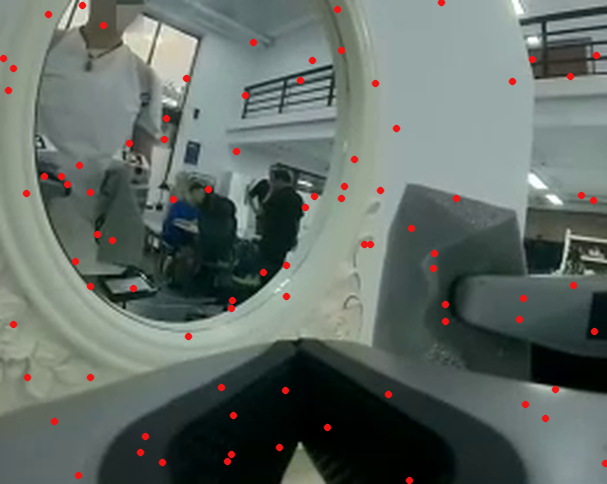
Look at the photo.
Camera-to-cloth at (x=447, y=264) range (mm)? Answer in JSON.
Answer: {"result_mm": 169}
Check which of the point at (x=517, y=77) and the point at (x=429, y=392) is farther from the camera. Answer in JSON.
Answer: {"result": "point at (x=517, y=77)"}
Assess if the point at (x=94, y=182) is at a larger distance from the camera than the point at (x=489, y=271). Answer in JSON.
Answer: {"result": true}
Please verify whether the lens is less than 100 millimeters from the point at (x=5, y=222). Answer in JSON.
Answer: {"result": false}
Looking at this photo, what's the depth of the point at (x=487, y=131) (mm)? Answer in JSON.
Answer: {"result_mm": 1021}
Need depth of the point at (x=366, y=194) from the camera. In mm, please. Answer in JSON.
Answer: {"result_mm": 586}
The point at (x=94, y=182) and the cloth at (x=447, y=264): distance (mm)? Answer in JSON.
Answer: {"result_mm": 346}
